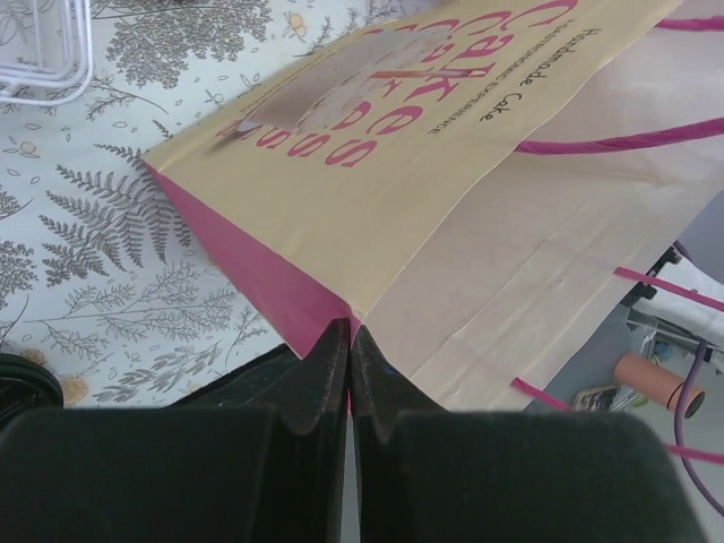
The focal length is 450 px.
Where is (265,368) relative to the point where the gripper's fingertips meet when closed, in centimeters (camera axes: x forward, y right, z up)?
(30.4, -8.9, -7.7)

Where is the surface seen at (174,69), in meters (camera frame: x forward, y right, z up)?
(0.315, -0.128, 0.147)

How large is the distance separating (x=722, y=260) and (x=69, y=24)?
3.076ft

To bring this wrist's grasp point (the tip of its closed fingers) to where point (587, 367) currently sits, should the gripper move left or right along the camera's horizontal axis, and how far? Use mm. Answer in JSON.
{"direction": "right", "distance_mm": 433}

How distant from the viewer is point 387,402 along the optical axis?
7.9cm

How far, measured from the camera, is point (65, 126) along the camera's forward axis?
0.295m

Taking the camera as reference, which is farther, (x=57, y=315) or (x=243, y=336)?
(x=243, y=336)

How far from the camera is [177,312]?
38.3 cm

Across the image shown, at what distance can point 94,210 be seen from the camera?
0.323 m

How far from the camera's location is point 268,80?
0.349m

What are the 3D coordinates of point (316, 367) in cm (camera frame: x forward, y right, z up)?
(9.8, -0.8, -2.0)

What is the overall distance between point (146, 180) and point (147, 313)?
11.2 cm

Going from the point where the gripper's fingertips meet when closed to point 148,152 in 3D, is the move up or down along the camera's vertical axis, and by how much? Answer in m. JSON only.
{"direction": "up", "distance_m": 0.108}

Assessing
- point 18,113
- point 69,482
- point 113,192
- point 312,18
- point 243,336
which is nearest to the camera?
point 69,482

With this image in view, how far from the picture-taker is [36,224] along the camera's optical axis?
30.8 centimetres

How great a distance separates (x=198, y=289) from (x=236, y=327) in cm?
5.5

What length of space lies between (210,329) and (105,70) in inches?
8.66

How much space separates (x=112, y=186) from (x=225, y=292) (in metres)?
0.127

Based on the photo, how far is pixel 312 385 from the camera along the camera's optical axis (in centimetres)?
8.8

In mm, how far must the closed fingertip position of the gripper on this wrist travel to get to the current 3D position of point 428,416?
116

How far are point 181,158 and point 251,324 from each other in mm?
186

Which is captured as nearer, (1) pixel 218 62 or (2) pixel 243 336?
(1) pixel 218 62

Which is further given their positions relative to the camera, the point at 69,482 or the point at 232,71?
the point at 232,71

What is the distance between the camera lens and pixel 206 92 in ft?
1.084

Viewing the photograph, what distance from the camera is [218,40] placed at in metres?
0.322

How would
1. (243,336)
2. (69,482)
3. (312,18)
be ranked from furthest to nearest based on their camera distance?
(243,336)
(312,18)
(69,482)

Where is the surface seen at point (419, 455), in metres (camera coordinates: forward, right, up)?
(0.032, 0.005, -0.013)
